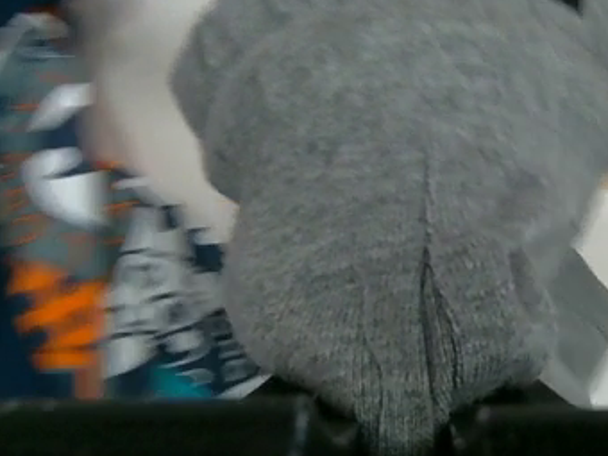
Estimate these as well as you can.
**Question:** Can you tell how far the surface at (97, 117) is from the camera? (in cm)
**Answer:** approximately 61 cm

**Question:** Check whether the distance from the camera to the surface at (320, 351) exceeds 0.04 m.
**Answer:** yep

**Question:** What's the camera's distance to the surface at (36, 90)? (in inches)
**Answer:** approximately 18 in

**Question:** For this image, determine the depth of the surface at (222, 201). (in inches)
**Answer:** approximately 22 in

